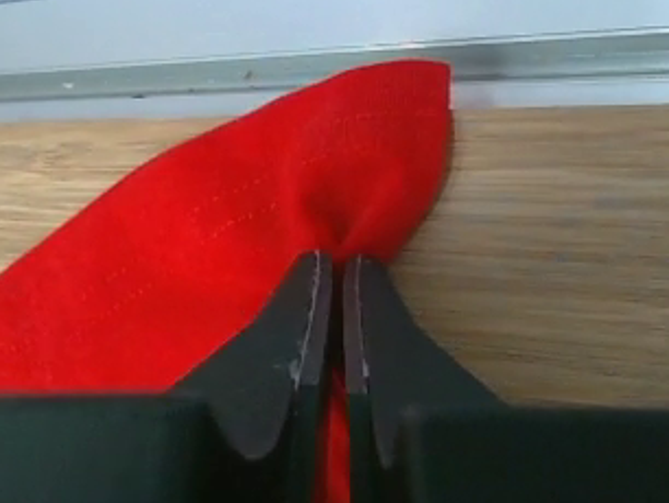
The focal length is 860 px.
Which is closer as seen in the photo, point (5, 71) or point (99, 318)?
point (99, 318)

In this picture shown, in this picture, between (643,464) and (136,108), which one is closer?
(643,464)

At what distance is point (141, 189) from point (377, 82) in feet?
0.178

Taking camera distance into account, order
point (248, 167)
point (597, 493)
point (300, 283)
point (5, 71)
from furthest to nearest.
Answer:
point (5, 71) → point (248, 167) → point (300, 283) → point (597, 493)

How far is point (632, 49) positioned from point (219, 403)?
9.6 cm

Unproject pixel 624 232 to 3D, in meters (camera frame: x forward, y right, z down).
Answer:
(0.132, 0.045, -0.003)

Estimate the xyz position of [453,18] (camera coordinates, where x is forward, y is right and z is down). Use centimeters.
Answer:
(15.8, 2.2, -4.4)

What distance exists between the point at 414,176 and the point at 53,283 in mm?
82

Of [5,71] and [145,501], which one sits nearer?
[145,501]

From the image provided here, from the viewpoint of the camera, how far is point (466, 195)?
0.146 metres

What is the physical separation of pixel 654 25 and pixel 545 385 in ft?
0.204

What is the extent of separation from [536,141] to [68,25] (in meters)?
0.123

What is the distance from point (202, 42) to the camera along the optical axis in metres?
0.184

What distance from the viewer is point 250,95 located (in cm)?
18.0

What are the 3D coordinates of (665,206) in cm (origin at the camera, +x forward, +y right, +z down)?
(13.0, 5.1, -0.7)

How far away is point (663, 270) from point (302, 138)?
66 mm

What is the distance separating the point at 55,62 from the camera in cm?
20.6

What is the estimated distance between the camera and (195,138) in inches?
6.71

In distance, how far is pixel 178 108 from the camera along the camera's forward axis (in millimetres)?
187

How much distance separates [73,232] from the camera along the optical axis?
0.180m

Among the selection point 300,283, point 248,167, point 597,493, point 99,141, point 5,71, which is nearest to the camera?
point 597,493

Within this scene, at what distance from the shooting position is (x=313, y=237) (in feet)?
0.488

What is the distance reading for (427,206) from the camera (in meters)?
0.148
